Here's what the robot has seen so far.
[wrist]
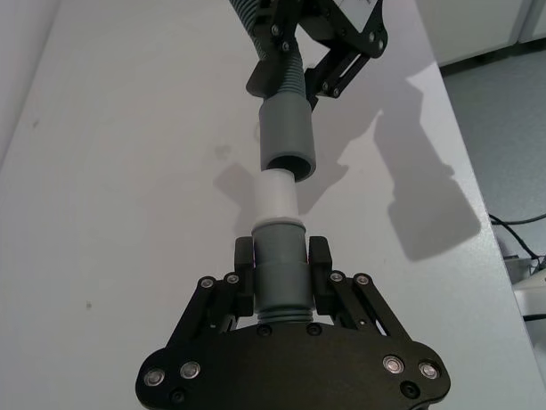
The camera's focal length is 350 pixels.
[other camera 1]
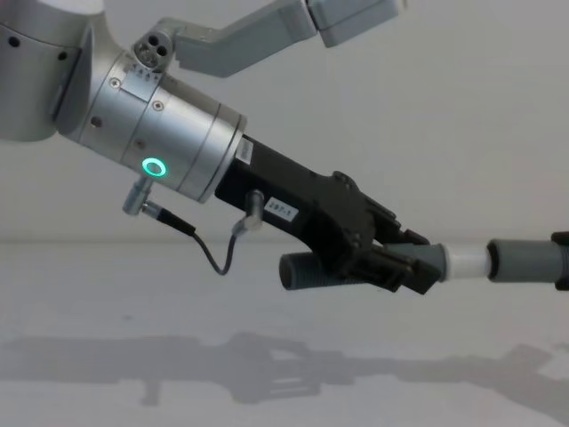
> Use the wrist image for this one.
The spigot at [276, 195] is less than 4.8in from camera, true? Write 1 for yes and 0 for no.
0
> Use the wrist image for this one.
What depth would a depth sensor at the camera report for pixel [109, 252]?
around 12.6in
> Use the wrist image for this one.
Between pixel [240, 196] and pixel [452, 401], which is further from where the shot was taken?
pixel [240, 196]
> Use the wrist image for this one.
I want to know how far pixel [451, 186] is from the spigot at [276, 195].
around 6.8in
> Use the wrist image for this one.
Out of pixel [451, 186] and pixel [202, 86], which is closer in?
pixel [451, 186]
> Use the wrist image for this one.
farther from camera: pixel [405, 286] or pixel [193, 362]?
pixel [405, 286]
